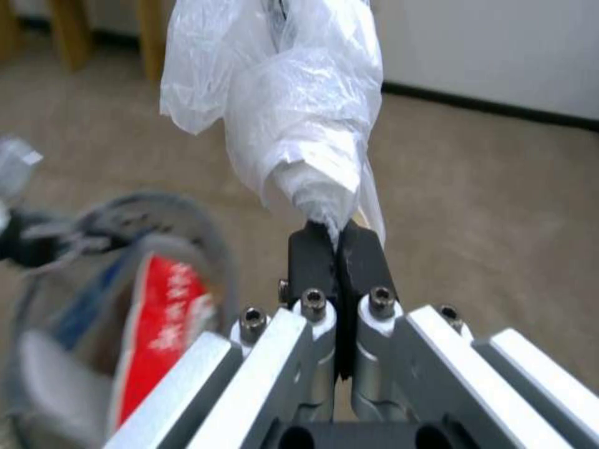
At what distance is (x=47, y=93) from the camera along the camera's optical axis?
3.854 feet

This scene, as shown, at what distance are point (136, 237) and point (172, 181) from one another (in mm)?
640

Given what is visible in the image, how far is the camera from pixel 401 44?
142.7cm

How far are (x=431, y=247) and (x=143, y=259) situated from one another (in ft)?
2.805

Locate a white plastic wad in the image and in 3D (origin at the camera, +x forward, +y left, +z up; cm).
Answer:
(293, 106), at (11.5, 0.3, 3.2)

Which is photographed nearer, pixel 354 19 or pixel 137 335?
pixel 354 19

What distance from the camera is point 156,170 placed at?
1027mm

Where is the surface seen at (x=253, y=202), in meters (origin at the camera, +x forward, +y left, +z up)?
(1.000, 0.158, 0.043)

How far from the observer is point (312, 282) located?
0.099 m

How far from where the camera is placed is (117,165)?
1011 millimetres

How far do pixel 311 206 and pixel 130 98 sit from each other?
4.502ft

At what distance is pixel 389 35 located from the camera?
140.8cm

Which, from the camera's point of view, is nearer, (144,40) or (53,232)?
(53,232)

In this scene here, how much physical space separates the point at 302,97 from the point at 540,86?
1.859 meters

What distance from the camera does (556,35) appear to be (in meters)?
1.373

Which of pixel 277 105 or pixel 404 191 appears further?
pixel 404 191

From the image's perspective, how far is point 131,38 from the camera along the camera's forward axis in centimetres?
142.8

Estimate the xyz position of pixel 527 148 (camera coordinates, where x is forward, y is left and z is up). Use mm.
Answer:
(1420, -1057, 248)
